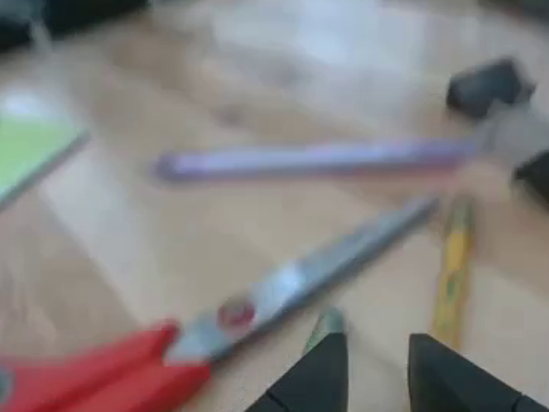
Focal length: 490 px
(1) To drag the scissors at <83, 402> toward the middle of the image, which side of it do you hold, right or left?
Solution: right
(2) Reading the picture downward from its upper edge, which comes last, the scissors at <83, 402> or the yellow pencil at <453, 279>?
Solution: the scissors
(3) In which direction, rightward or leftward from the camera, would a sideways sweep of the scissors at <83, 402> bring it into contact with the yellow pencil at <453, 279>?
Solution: rightward
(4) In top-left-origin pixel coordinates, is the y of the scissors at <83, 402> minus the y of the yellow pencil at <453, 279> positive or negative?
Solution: positive
